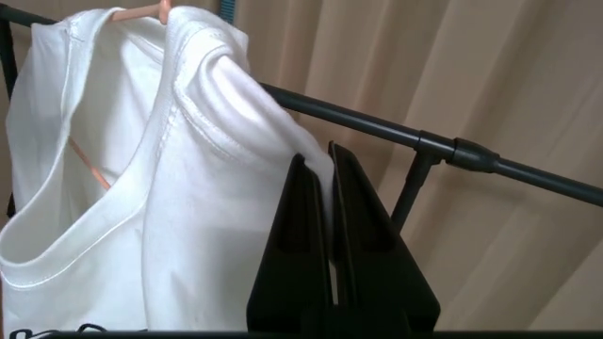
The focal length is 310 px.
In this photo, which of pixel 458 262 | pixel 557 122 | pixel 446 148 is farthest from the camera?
pixel 458 262

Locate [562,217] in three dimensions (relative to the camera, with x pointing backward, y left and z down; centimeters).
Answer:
(-53.4, -46.8, 8.3)

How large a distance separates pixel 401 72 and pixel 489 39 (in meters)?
0.132

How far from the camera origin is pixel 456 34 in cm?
46.1

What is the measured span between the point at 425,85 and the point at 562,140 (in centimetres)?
22.9

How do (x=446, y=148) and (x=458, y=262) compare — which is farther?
(x=458, y=262)

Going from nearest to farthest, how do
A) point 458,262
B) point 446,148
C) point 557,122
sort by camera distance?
point 446,148
point 557,122
point 458,262

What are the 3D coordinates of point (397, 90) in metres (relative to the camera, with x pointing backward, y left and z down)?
(-0.532, -0.170, -0.142)

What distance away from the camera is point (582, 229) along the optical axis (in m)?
0.530

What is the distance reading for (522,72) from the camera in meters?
0.454

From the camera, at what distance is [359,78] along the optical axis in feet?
1.783

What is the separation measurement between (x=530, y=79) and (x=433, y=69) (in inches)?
5.50

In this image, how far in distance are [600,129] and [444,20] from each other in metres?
0.286

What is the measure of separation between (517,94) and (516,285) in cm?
42.7

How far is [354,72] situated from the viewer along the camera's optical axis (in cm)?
54.2

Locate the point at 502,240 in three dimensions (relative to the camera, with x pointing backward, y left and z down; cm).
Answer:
(-60.5, -40.7, 13.9)

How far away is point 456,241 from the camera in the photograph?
65.1 centimetres

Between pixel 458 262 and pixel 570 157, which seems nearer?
pixel 570 157

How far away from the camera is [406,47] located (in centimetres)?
49.3

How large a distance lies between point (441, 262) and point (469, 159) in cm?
44.6

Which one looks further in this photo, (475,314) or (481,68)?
(475,314)

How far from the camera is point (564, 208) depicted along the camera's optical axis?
527 millimetres

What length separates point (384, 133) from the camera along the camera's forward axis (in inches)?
14.06
